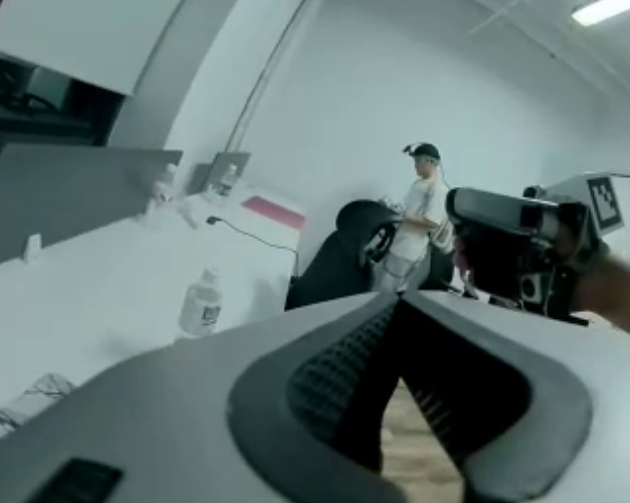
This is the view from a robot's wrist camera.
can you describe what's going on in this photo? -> it's a pale room with a long white table on the left that has some bottles and a cable on it. someone in a cap and light clothes stands further back by some dark furniture, and a hand holds a dark device on the right. the gripper's jaws fill the bottom of the view.
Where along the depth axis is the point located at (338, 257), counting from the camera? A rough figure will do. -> 897 mm
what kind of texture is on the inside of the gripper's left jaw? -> it has a bumpy, grid-like texture.
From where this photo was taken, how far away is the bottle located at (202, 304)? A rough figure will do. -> 503 mm
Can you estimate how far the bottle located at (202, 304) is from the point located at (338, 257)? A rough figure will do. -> 470 mm
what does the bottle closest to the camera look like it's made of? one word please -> plastic
